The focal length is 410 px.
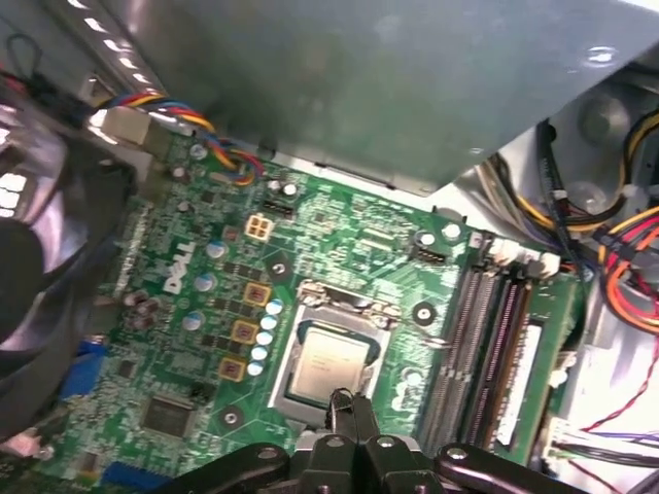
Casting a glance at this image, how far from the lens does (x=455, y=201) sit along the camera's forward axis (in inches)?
8.60

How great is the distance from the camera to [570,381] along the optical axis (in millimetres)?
216

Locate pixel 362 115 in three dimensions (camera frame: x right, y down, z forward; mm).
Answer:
(12, -48, 142)

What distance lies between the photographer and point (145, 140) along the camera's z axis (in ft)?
0.586

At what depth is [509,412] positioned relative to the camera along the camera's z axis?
7.21 inches

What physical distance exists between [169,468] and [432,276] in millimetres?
159

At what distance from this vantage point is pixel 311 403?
193 millimetres

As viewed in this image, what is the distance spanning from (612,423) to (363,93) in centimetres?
22.7

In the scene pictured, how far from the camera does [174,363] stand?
19.7 centimetres

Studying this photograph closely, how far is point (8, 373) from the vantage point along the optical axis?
0.128 m

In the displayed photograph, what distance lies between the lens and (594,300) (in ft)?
0.715

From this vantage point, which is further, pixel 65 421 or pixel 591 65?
pixel 65 421

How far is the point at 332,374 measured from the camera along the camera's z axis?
0.636ft

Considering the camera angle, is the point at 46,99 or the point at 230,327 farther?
the point at 230,327

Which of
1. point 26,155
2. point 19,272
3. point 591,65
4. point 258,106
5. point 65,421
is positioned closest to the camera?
point 591,65

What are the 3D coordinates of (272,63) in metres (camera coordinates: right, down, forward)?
(-0.018, -0.058, 0.124)

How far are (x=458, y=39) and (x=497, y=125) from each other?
39mm

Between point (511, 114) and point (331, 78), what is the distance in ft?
0.173

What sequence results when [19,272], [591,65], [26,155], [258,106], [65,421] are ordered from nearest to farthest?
[591,65] → [19,272] → [26,155] → [258,106] → [65,421]

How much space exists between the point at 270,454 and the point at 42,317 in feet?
0.320

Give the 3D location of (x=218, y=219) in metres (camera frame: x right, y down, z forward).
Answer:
(-0.055, -0.016, 0.203)

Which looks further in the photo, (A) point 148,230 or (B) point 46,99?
(A) point 148,230

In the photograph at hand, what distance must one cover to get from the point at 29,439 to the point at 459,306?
199mm
